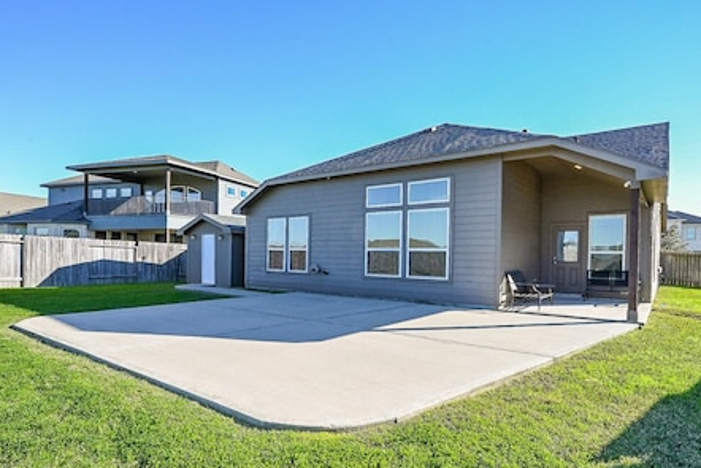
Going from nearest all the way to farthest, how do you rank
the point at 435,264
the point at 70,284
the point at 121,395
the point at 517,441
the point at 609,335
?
1. the point at 517,441
2. the point at 121,395
3. the point at 609,335
4. the point at 435,264
5. the point at 70,284

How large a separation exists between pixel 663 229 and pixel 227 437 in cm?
1771

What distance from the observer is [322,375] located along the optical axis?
4.46m

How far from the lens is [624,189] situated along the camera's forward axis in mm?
11328

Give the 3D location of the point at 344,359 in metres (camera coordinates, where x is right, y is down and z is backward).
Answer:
(-0.06, 1.44, -5.11)

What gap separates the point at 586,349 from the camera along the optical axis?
5.79 metres

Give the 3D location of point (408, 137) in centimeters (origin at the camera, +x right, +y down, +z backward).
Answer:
(173, -285, -1364)

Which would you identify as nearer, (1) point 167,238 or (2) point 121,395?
(2) point 121,395

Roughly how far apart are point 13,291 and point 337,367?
1351 cm

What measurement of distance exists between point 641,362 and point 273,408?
4.31m

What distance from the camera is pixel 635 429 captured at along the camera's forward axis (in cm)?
317

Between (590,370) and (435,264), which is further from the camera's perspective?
(435,264)

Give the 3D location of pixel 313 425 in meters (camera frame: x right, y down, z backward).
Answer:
(-0.26, 1.36, -3.13)

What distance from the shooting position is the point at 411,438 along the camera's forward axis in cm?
298

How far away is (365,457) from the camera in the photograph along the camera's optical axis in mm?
2686

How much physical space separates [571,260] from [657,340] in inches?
239

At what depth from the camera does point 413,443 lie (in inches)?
114

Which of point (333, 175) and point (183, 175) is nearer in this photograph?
point (333, 175)

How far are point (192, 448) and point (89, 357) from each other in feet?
10.5

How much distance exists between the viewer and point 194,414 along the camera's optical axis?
3.41 metres

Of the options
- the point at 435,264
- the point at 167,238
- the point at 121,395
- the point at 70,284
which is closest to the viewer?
the point at 121,395

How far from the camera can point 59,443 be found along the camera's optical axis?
9.42 ft

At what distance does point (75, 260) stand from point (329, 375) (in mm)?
16131
